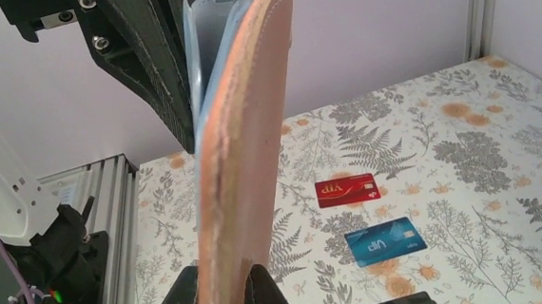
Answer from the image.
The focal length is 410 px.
Prompt: With col = int(2 * x / width), which index would the red card at (355, 189) get, column 1 or column 0?
Response: Column 1.

Prompt: Which thirds line would the red card at (355, 189) have to cross the centre of the frame to reach: left or right?
Response: Left.

Prompt: A scanner reads this picture one horizontal line at a time, beginning with the top line. Which of the red card at (355, 189) or the blue card at (389, 239) does it reach first?
Response: The red card.

Prompt: Suppose the wrist-camera picture is spun 180 degrees. Of the blue card at (389, 239) or the red card at (355, 189), which ends up closer to the image's top?
Response: The blue card.

